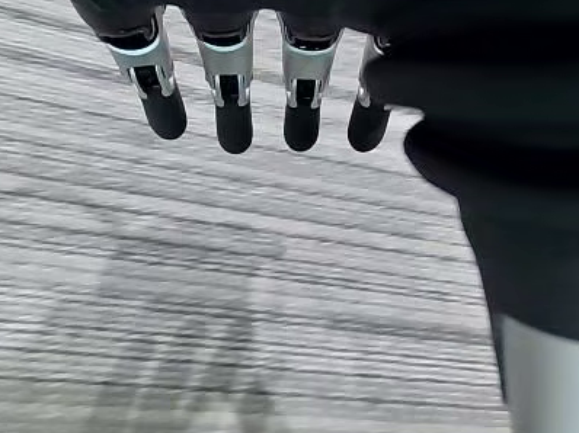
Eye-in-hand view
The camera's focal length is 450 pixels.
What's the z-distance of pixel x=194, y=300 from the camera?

roughly 18.6 centimetres

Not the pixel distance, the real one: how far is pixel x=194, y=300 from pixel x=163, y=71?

roughly 9.6 centimetres

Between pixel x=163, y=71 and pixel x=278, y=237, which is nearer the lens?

pixel x=163, y=71

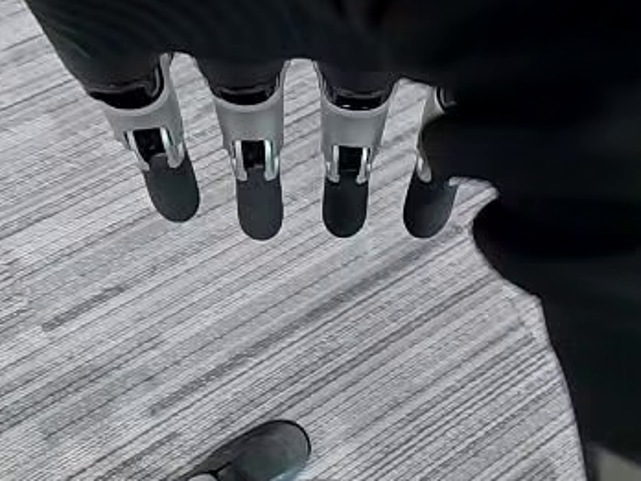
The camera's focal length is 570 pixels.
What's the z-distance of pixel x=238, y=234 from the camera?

roughly 56.8 centimetres

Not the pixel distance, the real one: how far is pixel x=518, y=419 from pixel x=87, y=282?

roughly 44.0 centimetres

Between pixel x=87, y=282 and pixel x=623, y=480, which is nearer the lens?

pixel x=623, y=480

